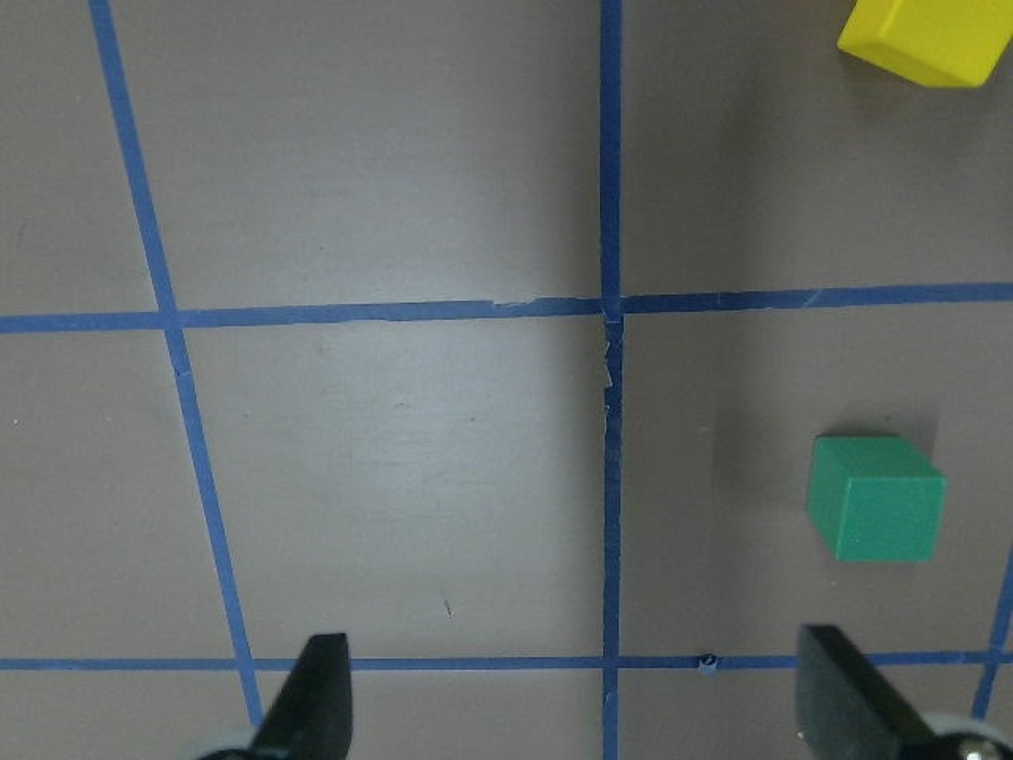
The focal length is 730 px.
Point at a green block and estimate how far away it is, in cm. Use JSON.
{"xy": [877, 491], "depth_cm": 36.7}
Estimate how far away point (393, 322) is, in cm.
39.7
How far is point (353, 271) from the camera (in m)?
0.388
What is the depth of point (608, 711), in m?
0.489
